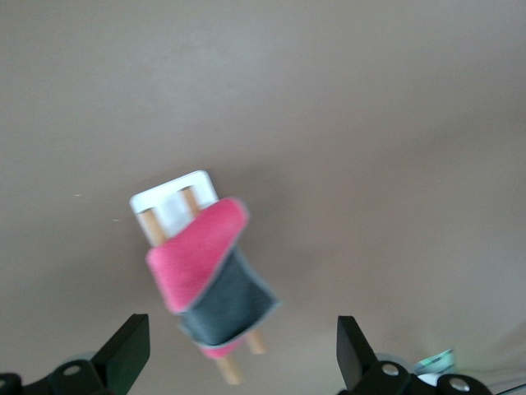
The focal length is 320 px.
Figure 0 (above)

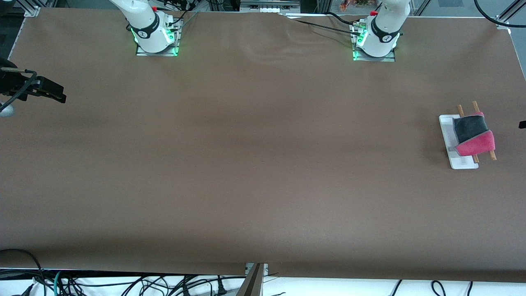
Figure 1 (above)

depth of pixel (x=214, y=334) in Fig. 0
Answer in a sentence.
It's roughly 0.350 meters from the lens.

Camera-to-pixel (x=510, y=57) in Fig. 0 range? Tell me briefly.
Estimated at 0.529 meters.

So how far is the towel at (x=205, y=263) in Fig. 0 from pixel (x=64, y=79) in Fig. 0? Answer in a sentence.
My estimate is 0.276 meters.

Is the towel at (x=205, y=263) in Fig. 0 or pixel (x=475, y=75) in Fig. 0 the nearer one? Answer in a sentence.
That's the towel at (x=205, y=263) in Fig. 0.

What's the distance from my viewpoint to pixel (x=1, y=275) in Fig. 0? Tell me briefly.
Looks like 0.403 meters.

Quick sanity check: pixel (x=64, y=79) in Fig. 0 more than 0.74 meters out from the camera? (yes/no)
No.

